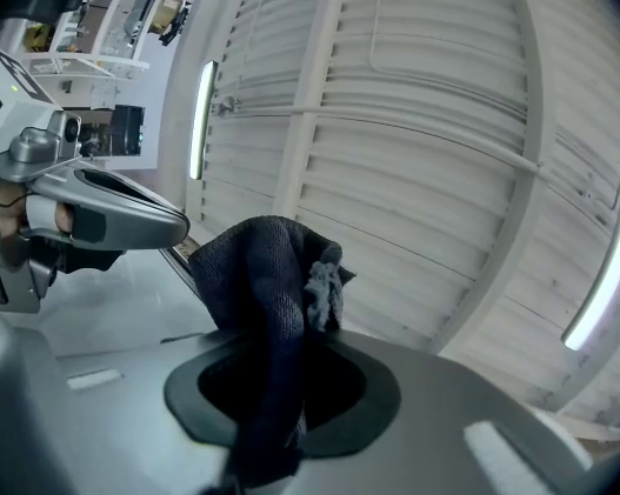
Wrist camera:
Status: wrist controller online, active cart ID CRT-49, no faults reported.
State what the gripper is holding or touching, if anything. The gripper is holding a dark, knitted-looking piece of fabric.
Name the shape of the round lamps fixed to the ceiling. They're long, straight tubes, not round.
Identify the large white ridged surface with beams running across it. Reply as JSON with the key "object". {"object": "ceiling"}
camera distance: point (378, 243) less than point (177, 133)? Yes or no? Yes
Order point (355, 180) and point (224, 258) by distance to the camera: which is closest? Answer in a sentence. Of point (355, 180) and point (224, 258), the one in front from the camera's view is point (224, 258).
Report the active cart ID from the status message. CRT-49
What's the z-distance of point (145, 119) from the camera? Roughly is fine. Answer in a sentence. Relative to the camera, point (145, 119) sits at a depth of 339 centimetres.
Depth reading at the cloth seen at (265, 293)? Roughly is fine. Answer in a sentence. The distance from the camera to the cloth seen at (265, 293) is 9 centimetres.
